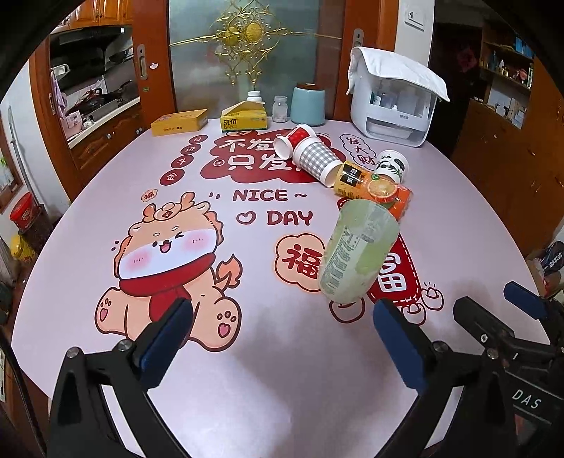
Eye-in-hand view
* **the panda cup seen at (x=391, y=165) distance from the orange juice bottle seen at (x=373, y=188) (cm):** 9.7
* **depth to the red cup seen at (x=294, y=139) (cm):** 42.0
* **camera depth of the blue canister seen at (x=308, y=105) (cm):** 57.2
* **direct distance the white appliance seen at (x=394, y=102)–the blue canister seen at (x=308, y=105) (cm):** 27.6
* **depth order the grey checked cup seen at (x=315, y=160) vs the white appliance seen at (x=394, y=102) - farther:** white appliance
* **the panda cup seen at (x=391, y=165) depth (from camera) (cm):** 35.6
